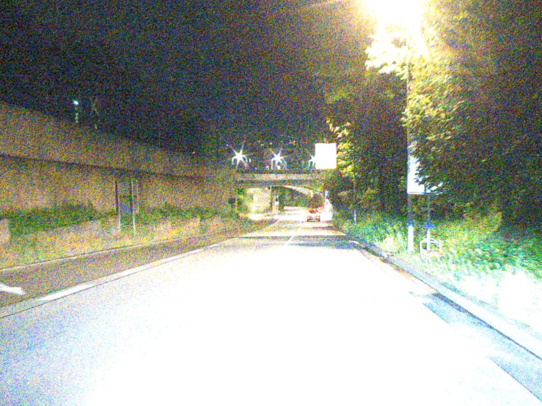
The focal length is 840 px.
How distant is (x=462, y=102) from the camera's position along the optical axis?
59.9 ft

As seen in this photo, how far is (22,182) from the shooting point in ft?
113

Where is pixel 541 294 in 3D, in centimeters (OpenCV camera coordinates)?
(360, 116, 1104)

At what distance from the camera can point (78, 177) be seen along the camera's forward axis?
4301 cm

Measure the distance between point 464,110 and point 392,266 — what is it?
8115 millimetres

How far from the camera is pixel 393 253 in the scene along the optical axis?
28413 millimetres

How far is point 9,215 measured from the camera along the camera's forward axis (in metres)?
31.6

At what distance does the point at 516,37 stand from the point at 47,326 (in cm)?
932

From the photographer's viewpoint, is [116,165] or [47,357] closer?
[47,357]

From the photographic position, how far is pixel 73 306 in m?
14.1

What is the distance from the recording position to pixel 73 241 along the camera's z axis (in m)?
32.1

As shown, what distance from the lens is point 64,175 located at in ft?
133

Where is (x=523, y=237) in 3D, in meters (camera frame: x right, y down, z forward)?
(5.95, 0.78, 19.53)

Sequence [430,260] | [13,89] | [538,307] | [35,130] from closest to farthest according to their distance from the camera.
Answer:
[538,307], [430,260], [35,130], [13,89]

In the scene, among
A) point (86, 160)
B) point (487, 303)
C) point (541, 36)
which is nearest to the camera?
point (487, 303)

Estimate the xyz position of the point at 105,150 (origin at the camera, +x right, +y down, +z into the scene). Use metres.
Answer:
(-9.49, -2.86, 49.56)

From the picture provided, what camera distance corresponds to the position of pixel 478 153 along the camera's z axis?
61.2 ft

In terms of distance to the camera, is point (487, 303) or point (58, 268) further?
point (58, 268)

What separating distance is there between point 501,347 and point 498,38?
9.41 meters

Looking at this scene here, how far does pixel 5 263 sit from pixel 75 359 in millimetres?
15873

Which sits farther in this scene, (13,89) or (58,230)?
(13,89)

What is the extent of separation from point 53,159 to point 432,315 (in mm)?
29325

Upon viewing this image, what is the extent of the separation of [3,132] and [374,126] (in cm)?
2089
